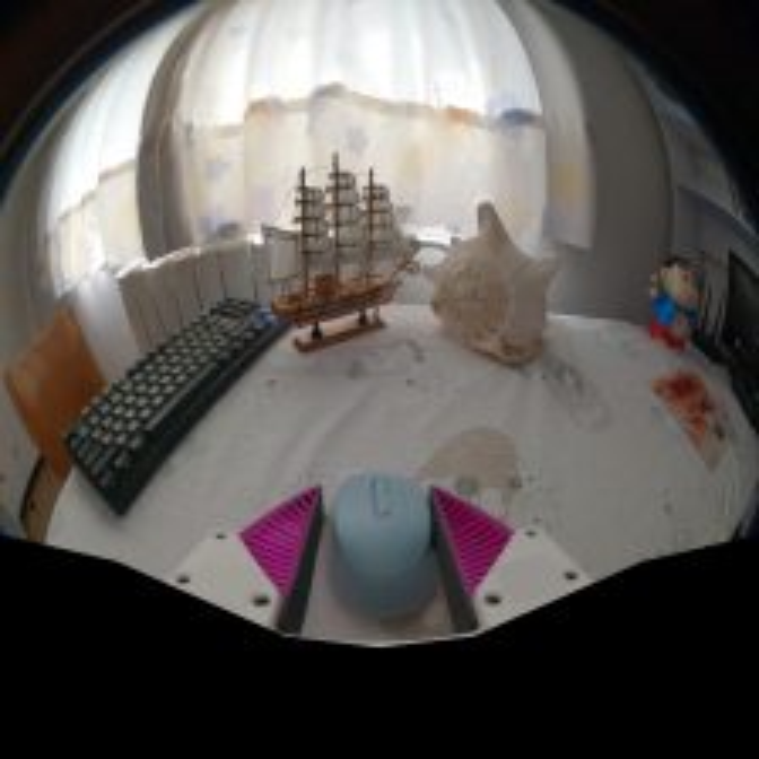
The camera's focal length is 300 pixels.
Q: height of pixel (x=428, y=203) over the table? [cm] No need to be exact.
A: around 17cm
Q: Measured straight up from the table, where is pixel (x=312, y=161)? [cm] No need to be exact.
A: around 26cm
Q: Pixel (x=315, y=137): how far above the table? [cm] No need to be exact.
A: around 32cm
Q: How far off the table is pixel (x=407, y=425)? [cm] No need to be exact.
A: around 0cm
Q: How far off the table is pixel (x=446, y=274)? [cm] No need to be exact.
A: around 8cm
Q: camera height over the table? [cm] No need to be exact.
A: around 19cm
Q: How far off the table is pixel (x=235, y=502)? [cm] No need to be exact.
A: around 0cm
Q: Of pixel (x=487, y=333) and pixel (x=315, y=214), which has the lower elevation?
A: pixel (x=487, y=333)
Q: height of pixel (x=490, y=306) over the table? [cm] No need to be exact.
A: around 6cm
